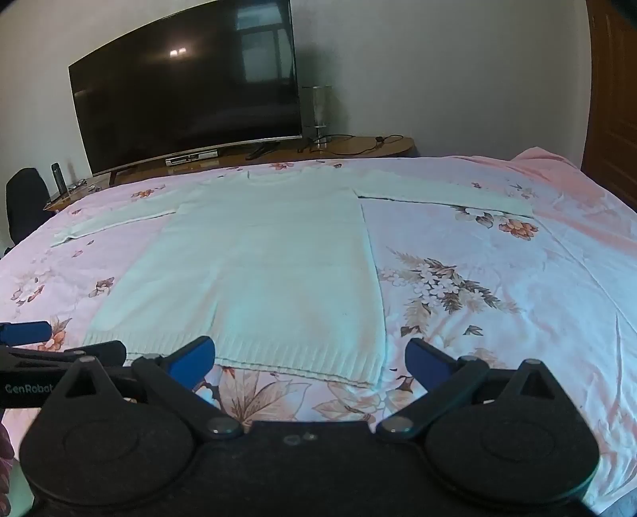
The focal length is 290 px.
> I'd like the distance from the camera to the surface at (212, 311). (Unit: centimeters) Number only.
32.3
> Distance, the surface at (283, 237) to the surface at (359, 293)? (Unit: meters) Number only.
0.164
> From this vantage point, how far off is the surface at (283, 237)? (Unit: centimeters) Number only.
44.2
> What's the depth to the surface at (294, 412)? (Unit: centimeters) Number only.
22.1
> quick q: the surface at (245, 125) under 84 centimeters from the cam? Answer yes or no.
No
